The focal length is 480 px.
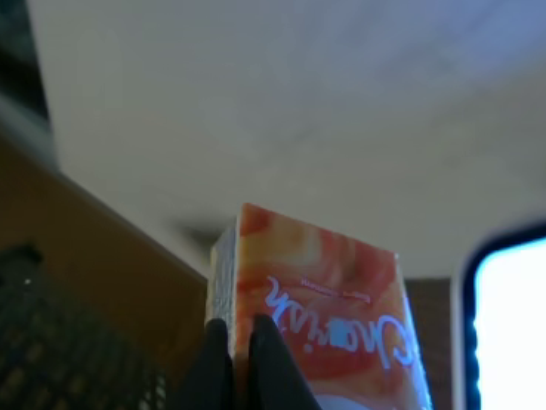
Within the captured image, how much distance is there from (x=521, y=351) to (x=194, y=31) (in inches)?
8.48

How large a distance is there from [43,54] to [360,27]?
33.0 centimetres

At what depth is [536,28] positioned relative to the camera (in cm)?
16.0

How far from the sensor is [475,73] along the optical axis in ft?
0.615

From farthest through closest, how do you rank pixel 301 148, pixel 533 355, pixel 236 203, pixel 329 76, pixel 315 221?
pixel 236 203 → pixel 315 221 → pixel 301 148 → pixel 329 76 → pixel 533 355

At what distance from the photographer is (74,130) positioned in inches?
22.34

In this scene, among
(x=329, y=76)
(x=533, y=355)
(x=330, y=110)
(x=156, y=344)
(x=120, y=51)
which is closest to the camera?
(x=533, y=355)

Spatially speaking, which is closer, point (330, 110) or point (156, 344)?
point (330, 110)

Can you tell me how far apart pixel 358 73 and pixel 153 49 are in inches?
5.87

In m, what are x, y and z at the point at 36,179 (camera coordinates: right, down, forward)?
(-0.430, -0.045, 0.834)

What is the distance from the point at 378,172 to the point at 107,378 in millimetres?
328

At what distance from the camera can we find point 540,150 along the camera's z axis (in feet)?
0.669

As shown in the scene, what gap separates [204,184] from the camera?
469mm

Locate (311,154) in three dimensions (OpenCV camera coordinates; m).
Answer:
(0.024, -0.032, 0.308)

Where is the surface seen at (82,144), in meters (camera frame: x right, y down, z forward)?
(-0.250, -0.079, 0.605)

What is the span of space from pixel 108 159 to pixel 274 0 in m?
0.440

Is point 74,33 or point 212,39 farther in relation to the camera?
point 74,33

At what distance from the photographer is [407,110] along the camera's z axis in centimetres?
22.5

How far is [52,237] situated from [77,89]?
1.556 ft

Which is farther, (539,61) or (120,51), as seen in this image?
(120,51)

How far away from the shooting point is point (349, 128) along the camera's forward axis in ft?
0.858

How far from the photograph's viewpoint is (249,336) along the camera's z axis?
92 mm

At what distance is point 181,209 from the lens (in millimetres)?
602
